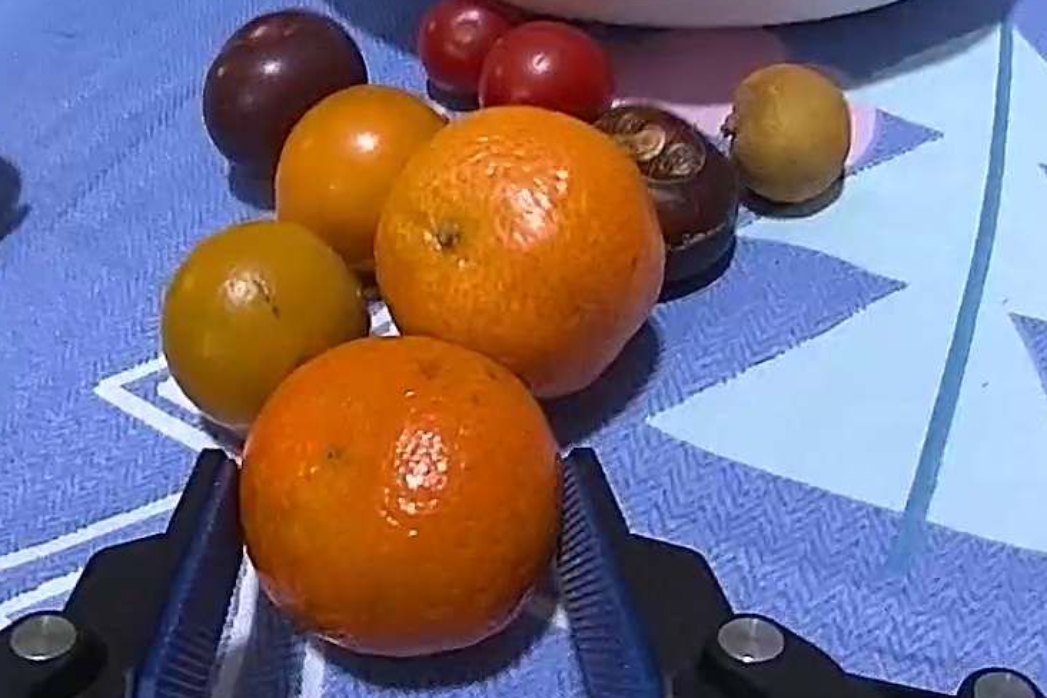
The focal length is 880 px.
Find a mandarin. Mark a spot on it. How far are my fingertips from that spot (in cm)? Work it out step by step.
Where the fingertips would meet: at (409, 491), depth ~ 12.9 cm
Mandarin: at (398, 491), depth ~ 10.2 cm
Ahead = object depth - fingertip depth = 10.2 - 12.9 = -2.7 cm
Right of the fingertips ~ -0.2 cm
Down from the fingertips ~ -0.8 cm
Distance = sqrt(ahead**2 + right**2 + down**2) = sqrt((-2.7)**2 + (-0.2)**2 + (-0.8)**2) = 2.8 cm
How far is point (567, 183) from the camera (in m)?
0.127
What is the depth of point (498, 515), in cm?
10.3
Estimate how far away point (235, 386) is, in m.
0.142
